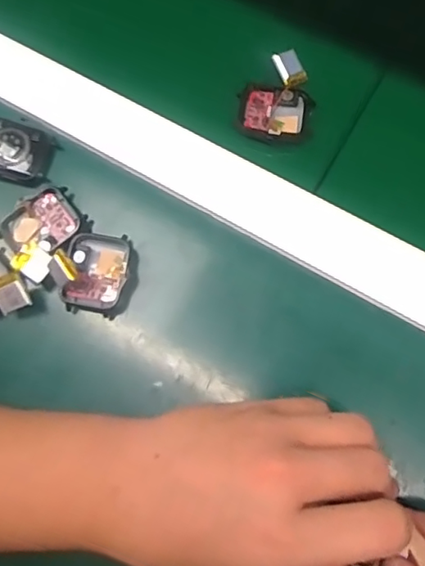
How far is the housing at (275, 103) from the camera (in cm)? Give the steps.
Opposite edges: (288, 49), (288, 142)
True size ≈ 5.8 cm
Size in the image = 142 - 49 = 93 px
Focal length ≈ 560 px
Depth = focal length × true size / size in the image = 560 × 5.8 / 93 = 34.9 cm
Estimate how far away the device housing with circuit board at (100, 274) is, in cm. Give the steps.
Opposite edges: (103, 234), (89, 311)
True size ≈ 4.6 cm
Size in the image = √((103 - 89)² + (311 - 234)²) = 78 px
Depth = focal length × true size / size in the image = 560 × 4.6 / 78 = 33.0 cm
